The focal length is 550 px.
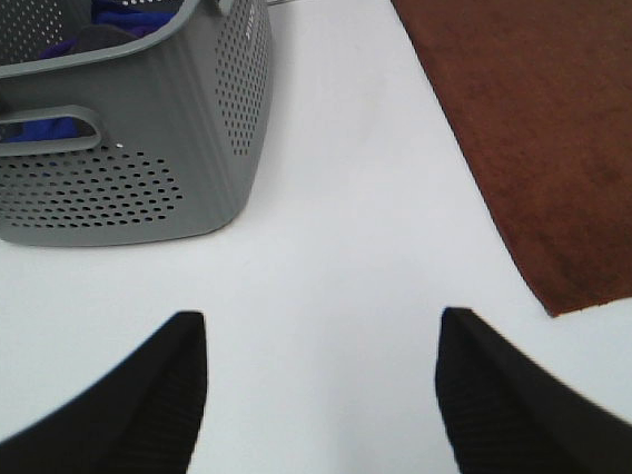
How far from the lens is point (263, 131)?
1.714 ft

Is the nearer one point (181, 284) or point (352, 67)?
point (181, 284)

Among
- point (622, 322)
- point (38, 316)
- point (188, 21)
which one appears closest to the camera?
point (188, 21)

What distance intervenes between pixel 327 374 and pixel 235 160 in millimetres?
180

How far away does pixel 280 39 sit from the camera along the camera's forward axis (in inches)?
24.79

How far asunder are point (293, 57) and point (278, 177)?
18.1 centimetres

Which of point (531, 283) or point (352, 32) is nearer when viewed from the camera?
point (531, 283)

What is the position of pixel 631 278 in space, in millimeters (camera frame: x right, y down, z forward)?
(225, 29, 396)

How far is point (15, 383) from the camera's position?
410mm

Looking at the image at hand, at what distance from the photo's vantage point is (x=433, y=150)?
495mm

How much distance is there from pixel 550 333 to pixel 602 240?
3.62 inches

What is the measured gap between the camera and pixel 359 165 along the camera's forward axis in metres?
0.495

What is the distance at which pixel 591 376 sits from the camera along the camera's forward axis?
14.20 inches

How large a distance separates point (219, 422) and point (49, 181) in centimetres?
20.5

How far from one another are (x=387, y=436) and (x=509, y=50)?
413 millimetres

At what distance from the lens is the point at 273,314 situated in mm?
416

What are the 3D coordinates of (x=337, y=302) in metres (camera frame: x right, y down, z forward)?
(0.016, 0.049, 0.415)

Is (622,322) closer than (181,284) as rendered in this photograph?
Yes

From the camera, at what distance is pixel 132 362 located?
0.094 m

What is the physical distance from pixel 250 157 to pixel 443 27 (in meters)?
0.287

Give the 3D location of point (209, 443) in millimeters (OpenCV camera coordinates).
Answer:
(-69, 133, 367)

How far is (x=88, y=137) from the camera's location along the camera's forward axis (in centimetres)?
35.1

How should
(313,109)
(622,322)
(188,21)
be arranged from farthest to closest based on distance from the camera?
(313,109)
(622,322)
(188,21)
